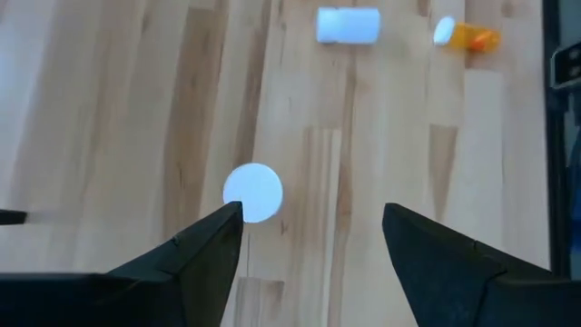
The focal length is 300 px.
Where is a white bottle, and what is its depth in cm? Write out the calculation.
Location: (348, 25)
Endpoints: (317, 25), (379, 25)
Apparent size = 379 − 317 = 62 px
Actual size ≈ 6.3 cm
Distance from the camera = focal length × actual size ÷ apparent size = 300 × 6.3 ÷ 62 = 30.5 cm
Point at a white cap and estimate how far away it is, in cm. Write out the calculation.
Location: (252, 185)
Endpoints: (232, 172), (276, 211)
Apparent size = √((276 − 232)² + (211 − 172)²) = 59 px
Actual size ≈ 4.5 cm
Distance from the camera = focal length × actual size ÷ apparent size = 300 × 4.5 ÷ 59 = 22.9 cm
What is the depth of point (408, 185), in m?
0.301
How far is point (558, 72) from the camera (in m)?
0.312
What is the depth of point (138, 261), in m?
0.064
